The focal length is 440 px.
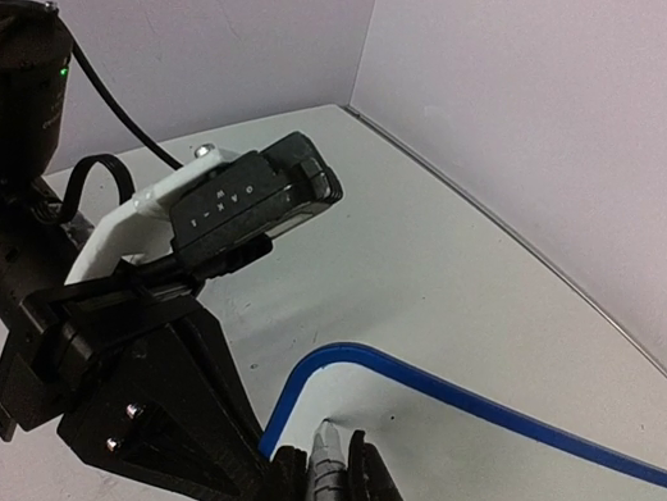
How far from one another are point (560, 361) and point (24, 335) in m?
0.447

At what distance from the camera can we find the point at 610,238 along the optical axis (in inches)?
18.49

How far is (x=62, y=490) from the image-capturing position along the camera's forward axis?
8.95 inches

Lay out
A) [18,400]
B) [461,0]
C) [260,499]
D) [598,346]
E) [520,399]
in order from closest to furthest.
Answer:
[260,499], [18,400], [520,399], [598,346], [461,0]

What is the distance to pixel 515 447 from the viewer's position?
0.418ft

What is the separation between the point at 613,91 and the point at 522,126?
13.3 centimetres

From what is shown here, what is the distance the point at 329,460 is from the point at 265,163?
7.7cm

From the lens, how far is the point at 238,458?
0.437 ft

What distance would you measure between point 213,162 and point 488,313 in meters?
0.377

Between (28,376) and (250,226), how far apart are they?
0.274ft

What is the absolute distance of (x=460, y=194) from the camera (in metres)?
0.623

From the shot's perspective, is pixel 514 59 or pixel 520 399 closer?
pixel 520 399

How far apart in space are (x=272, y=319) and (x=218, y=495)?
241mm

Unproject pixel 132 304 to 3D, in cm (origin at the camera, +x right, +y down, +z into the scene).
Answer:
(-6.9, 1.9, 14.0)

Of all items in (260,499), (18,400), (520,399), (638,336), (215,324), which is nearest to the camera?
(260,499)

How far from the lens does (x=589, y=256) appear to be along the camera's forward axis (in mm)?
498

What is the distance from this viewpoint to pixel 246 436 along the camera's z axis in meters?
0.142

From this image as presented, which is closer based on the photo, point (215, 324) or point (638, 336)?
point (215, 324)

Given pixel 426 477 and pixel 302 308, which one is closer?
pixel 426 477

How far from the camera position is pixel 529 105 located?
498 millimetres

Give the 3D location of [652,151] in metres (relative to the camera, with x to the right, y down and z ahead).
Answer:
(0.356, -0.107, 0.394)

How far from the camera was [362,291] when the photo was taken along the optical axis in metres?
0.420

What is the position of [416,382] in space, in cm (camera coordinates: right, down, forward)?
(2.7, 4.2, 13.5)
